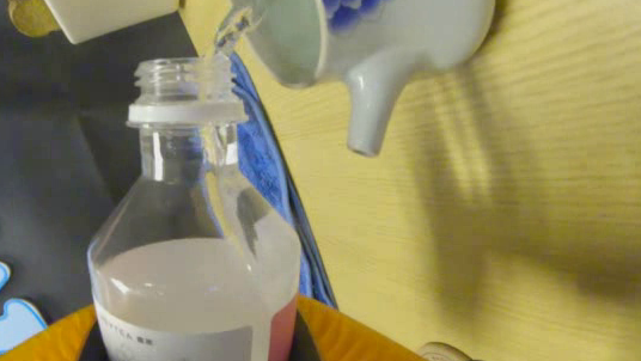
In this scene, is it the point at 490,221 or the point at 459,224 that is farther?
the point at 459,224

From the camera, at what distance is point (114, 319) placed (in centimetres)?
7.6

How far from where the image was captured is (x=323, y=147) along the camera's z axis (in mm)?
286

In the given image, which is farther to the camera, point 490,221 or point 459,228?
point 459,228

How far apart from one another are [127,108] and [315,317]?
406 millimetres

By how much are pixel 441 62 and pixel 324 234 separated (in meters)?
0.280

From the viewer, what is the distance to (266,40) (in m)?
0.119

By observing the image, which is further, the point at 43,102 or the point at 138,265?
the point at 43,102

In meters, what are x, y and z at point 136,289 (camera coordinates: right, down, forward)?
(-0.039, 0.029, 0.075)

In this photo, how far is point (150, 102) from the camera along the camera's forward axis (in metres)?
0.078

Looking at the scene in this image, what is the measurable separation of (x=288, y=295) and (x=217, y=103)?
0.057 meters

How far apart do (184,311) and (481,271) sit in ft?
0.516

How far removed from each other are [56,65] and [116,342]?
0.452 metres

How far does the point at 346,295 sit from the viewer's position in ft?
1.255

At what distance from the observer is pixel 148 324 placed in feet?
0.241

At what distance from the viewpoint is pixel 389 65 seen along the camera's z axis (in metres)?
0.097

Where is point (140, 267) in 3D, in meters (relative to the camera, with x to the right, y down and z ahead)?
(-0.039, 0.023, 0.077)

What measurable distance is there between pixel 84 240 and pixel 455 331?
0.412 meters

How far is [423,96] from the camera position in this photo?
16.5 centimetres

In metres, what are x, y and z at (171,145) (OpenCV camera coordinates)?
(-0.034, -0.009, 0.082)

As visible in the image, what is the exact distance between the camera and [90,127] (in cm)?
39.5

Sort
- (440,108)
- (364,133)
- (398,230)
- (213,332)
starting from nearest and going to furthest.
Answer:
(213,332), (364,133), (440,108), (398,230)

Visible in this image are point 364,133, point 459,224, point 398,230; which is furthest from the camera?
point 398,230
